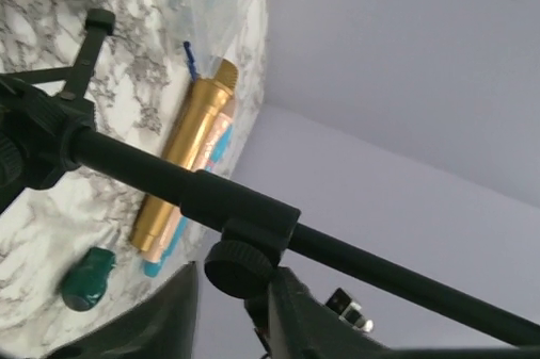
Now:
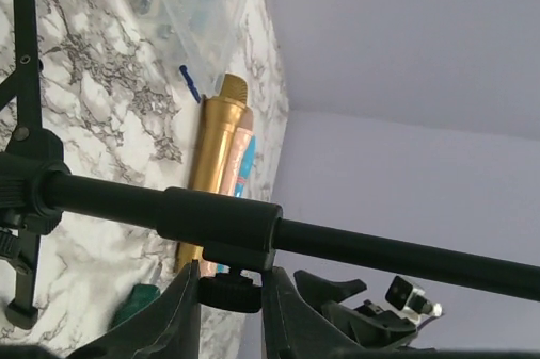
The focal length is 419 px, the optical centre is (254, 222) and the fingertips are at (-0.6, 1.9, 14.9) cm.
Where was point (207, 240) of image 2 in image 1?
[227, 227]
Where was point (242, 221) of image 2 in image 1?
[268, 217]
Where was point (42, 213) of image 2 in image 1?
[64, 164]
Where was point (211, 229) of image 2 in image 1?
[235, 218]
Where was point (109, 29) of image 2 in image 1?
out of view
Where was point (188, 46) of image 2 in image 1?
[198, 23]
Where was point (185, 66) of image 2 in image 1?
[188, 42]
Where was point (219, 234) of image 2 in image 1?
[241, 225]
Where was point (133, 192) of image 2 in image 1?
[160, 164]
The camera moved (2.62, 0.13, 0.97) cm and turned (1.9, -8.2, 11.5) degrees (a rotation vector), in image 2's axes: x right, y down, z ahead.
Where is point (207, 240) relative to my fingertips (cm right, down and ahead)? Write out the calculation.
Match in image 1: (227, 227)
Lens distortion: small
With the camera's turn undone = (227, 227) rotated by (-1.9, 8.2, -11.5) degrees = (290, 240)
Parallax in x = 290 - 207 = 83 px
Pixels from centre = 290 - 254 = 36 px
Depth = (focal length * move right - pixels from centre * move ahead) / parallax = (419 * 2.62 - 36 * 0.97) / 83 = (1097.78 - 34.92) / 83 = 1062.86 / 83 = 12.8 cm
Right of the camera = (x - centre x) * depth / focal length = (207 - 254) * 12.8 / 419 = -1.4 cm
Down from the camera = (y - centre y) * depth / focal length = (240 - 222) * 12.8 / 419 = 0.5 cm
From the fingertips = (right, down, depth) - fingertips = (-1.4, 0.5, 12.8) - (-0.6, 1.9, 14.9) = (-0.8, -1.4, -2.1) cm
If I closed now, would that point be between the fingertips? no
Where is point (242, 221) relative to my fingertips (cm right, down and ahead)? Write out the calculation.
Match in image 1: (268, 217)
Lens distortion: small
With the camera's turn undone = (268, 217) rotated by (-1.9, 8.2, -11.5) degrees = (328, 222)
Parallax in x = 328 - 242 = 86 px
Pixels from centre = 328 - 254 = 74 px
Depth = (focal length * move right - pixels from centre * move ahead) / parallax = (419 * 2.62 - 74 * 0.97) / 86 = (1097.78 - 71.78) / 86 = 1026 / 86 = 11.9 cm
Right of the camera = (x - centre x) * depth / focal length = (242 - 254) * 11.9 / 419 = -0.3 cm
Down from the camera = (y - centre y) * depth / focal length = (221 - 222) * 11.9 / 419 = 0.0 cm
From the fingertips = (right, down, depth) - fingertips = (-0.3, 0.0, 11.9) - (-0.6, 1.9, 14.9) = (0.3, -1.9, -3.0) cm
If I closed now, would that point be between the fingertips? no
